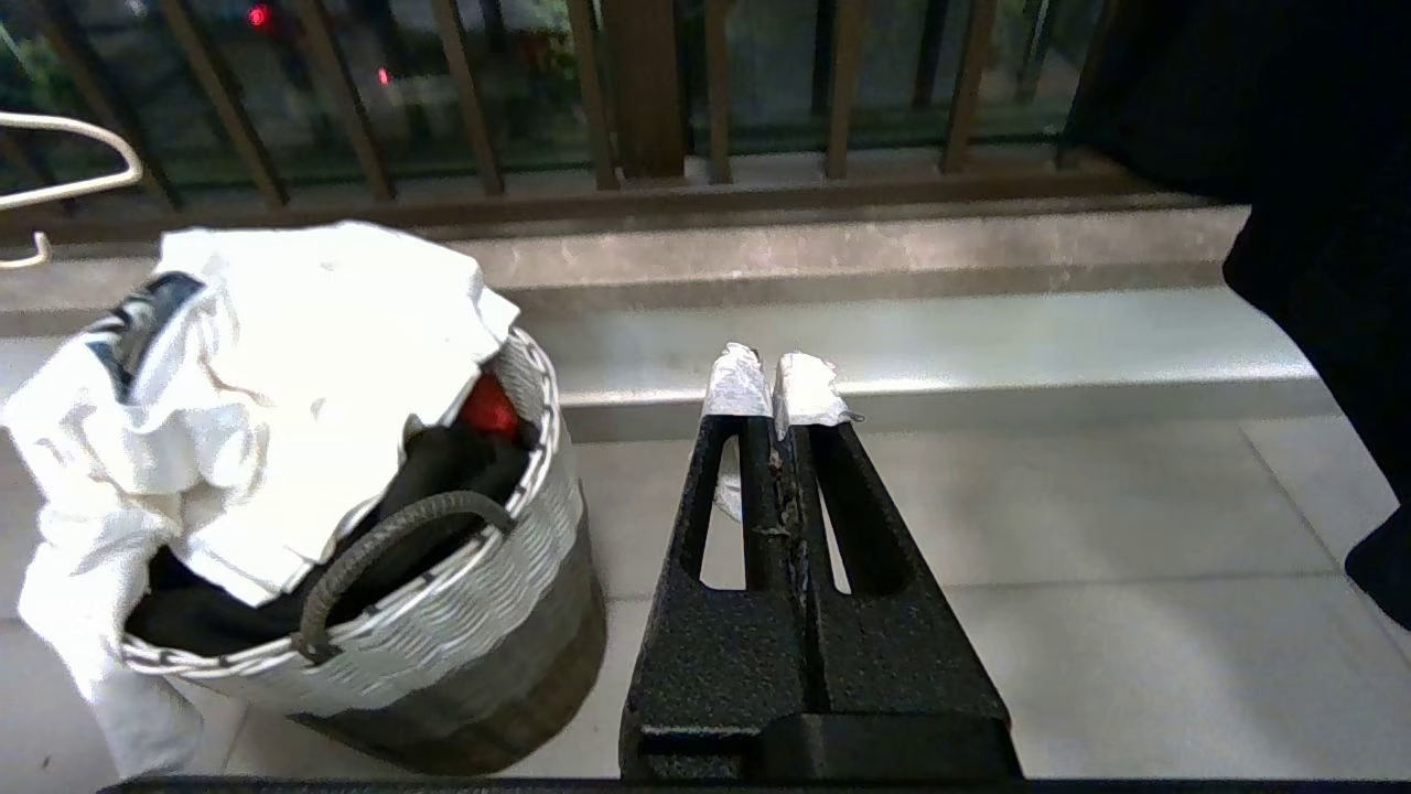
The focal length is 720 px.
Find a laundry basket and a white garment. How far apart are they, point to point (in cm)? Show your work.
Laundry basket: pixel (448, 679), depth ≈ 53.4 cm
White garment: pixel (335, 329), depth ≈ 55.0 cm
Offset across the image ≈ 28.0 cm
Depth offset = 55.0 - 53.4 = 1.6 cm
Distance = √(offset across the image² + depth offset²) = √(28.0² + 1.6²) = 28.0 cm
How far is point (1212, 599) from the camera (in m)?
0.78
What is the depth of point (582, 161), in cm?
82.1
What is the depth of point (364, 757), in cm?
73.2
